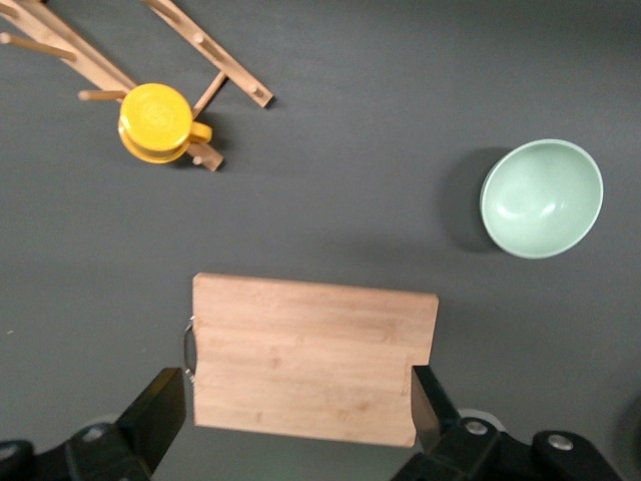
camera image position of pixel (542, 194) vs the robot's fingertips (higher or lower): higher
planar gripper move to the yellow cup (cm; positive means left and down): [15.7, -16.1]
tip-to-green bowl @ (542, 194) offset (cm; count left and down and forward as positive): [-28.0, -9.6, 32.2]
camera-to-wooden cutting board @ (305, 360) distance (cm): 54.9
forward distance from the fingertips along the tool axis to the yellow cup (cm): 23.6
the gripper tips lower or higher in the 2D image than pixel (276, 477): higher
